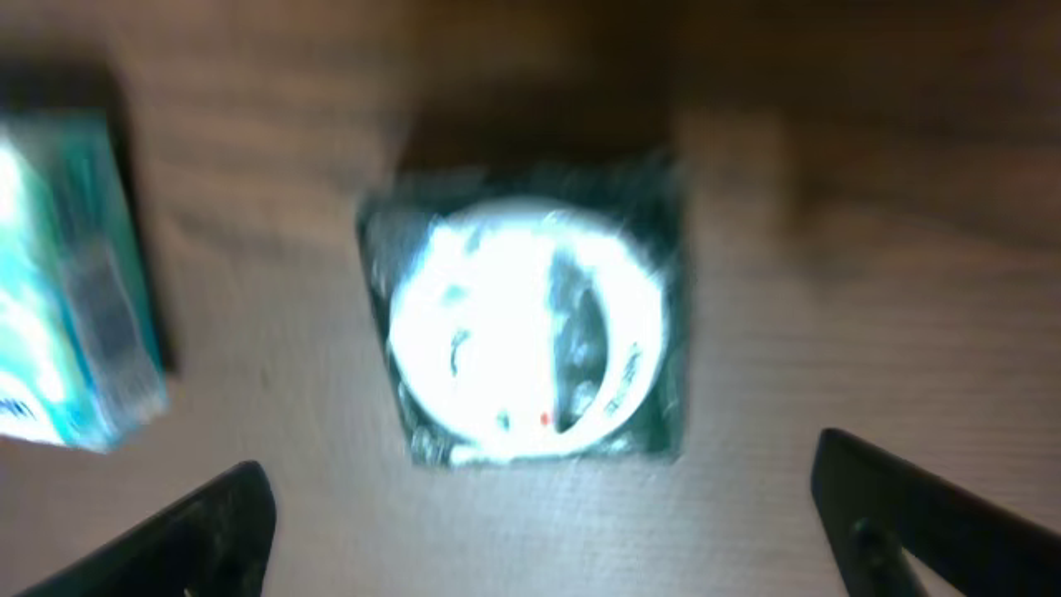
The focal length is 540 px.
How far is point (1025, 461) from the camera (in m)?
0.134
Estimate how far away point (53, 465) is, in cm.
17.1
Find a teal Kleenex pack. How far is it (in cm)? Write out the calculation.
Pixel: (83, 382)
Edge pixels: (82, 116), (82, 446)
Size in the image = 446 - 116 = 330 px
Physical size: about 7.7 cm
Distance from the camera = focal length * physical size / size in the image = 540 * 7.7 / 330 = 12.6 cm
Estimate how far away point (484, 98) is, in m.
0.115
